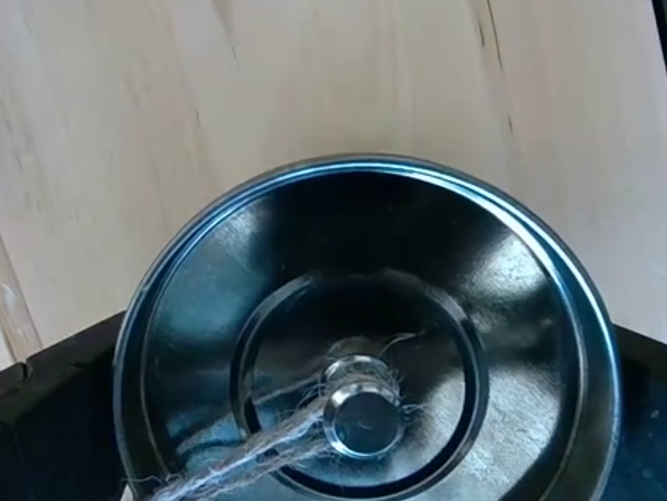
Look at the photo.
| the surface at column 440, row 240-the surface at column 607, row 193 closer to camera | the surface at column 440, row 240 |
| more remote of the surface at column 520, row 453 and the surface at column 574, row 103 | the surface at column 574, row 103 |
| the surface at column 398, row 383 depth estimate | 0.086 m |
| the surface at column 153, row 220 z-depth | 0.163 m |
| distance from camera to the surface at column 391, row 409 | 0.076 m |
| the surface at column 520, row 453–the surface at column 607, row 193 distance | 0.110 m |
